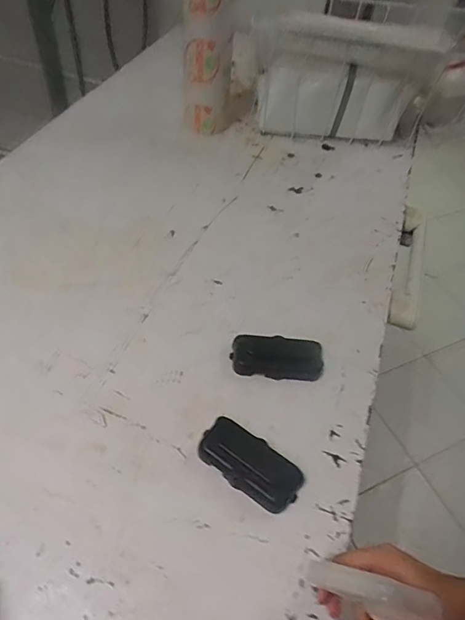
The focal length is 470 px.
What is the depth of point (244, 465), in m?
0.46
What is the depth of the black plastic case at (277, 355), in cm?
56.5
